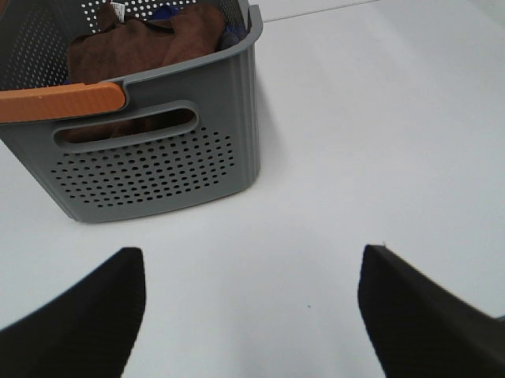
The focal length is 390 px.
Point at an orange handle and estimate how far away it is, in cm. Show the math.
Location: (63, 101)
Edges: (60, 86), (63, 117)
Apparent size = √((63 - 60)² + (117 - 86)²) = 31 px
Actual size ≈ 2.5 cm
Depth = focal length × actual size / apparent size = 390 × 2.5 / 31 = 31.5 cm
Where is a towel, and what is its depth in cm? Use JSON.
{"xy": [142, 47], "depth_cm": 46.0}
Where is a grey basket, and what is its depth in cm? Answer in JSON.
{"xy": [158, 165], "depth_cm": 37.8}
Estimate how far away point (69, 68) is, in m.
0.471
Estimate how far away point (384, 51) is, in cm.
62.2
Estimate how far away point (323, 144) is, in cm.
50.0
